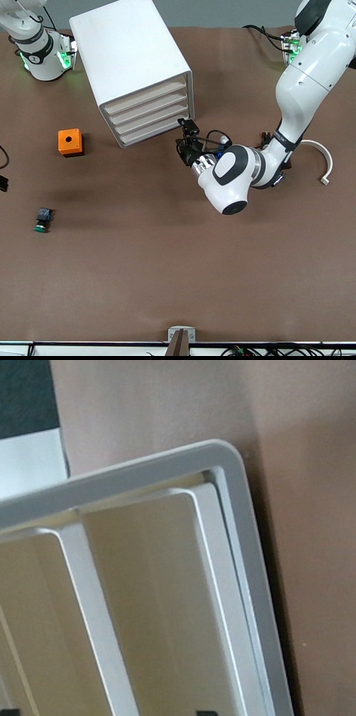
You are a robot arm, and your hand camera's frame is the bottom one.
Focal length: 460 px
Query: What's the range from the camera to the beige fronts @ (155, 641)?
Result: 9.9 inches.
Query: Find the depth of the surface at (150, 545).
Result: 9.2 inches.
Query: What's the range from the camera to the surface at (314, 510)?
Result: 7.9 inches.
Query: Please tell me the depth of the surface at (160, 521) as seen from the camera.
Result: 9.1 inches.
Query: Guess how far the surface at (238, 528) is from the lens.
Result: 8.9 inches.
